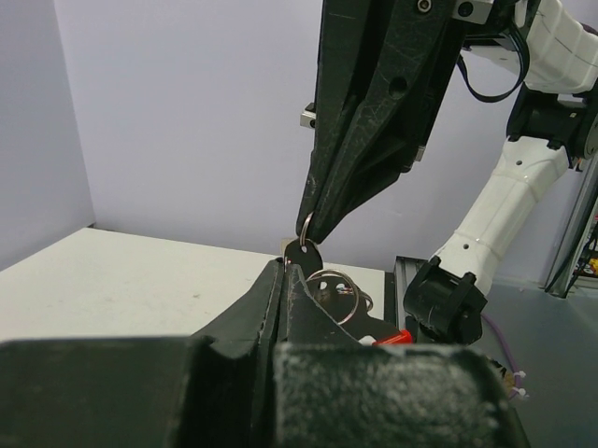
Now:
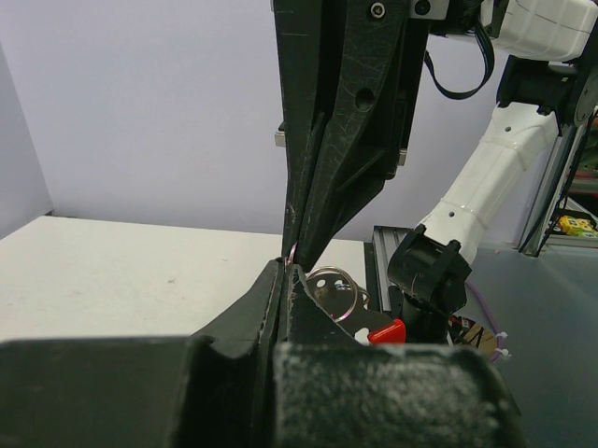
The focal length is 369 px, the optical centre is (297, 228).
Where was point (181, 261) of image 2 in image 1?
[207, 278]
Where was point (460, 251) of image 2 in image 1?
[475, 284]
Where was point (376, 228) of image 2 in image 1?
[398, 258]
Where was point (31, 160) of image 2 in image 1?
[80, 175]
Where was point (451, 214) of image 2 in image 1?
[466, 246]
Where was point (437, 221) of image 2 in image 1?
[452, 253]
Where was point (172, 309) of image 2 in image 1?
[194, 322]
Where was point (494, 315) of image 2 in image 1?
[514, 353]
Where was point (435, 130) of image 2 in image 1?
[461, 165]
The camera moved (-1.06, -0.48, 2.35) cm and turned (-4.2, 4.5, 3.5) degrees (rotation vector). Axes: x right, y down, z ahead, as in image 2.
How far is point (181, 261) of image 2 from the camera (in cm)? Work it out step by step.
Match in image 1: (207, 278)
Lens distortion: small
Corrected for the turn = (207, 278) rotated by (4.2, -4.5, -3.5) degrees = (179, 258)
Disparity in y = 258 - 261 = -3 px, too small to triangulate
Depth ~ 65.4 cm
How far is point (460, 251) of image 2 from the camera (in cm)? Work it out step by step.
Match in image 1: (475, 284)
Lens distortion: small
Corrected for the turn = (475, 284) rotated by (4.2, -4.5, -3.5) degrees = (442, 246)
Disparity in x = 442 - 460 = -18 px
Pixels from centre = 442 - 297 = 145 px
Depth = (focal length * move right - pixels from centre * move ahead) / disparity = (369 * (-1.06) - 145 * 2.35) / (-18) = (-391.14 - 340.75) / (-18) = -731.89 / (-18) = 40.7 cm
